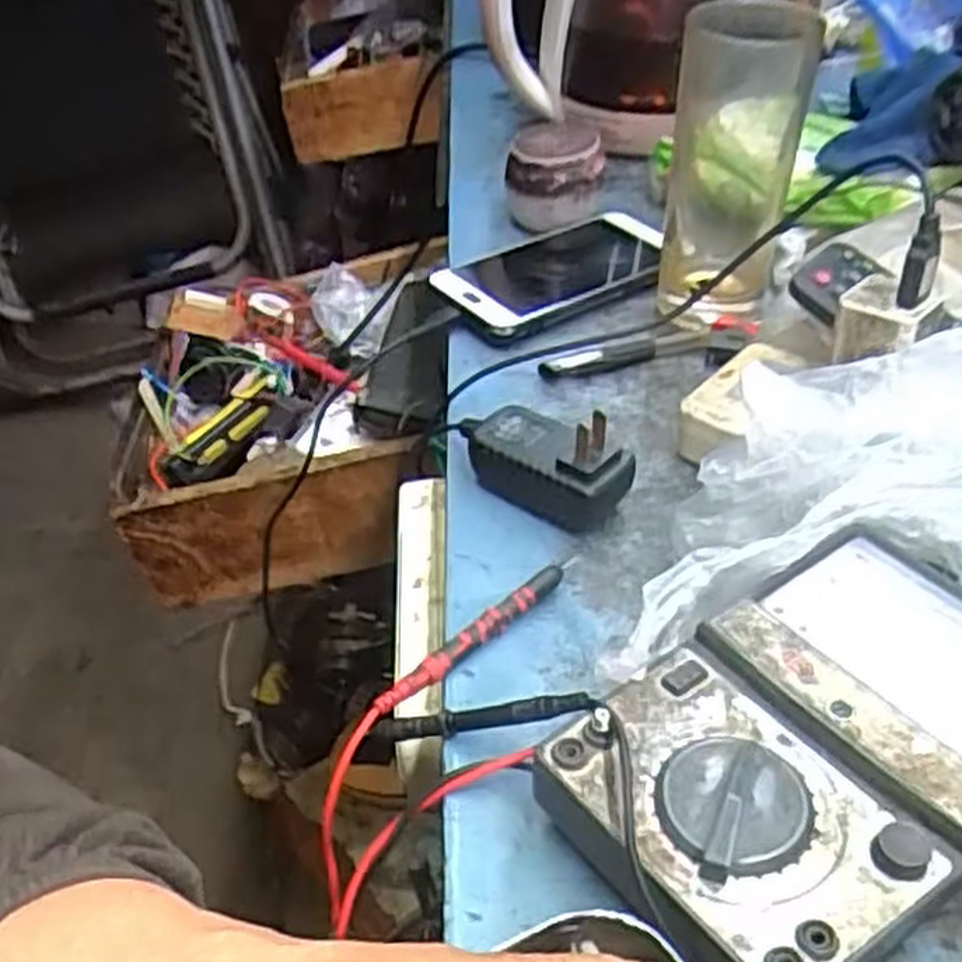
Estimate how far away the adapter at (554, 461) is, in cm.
46.8
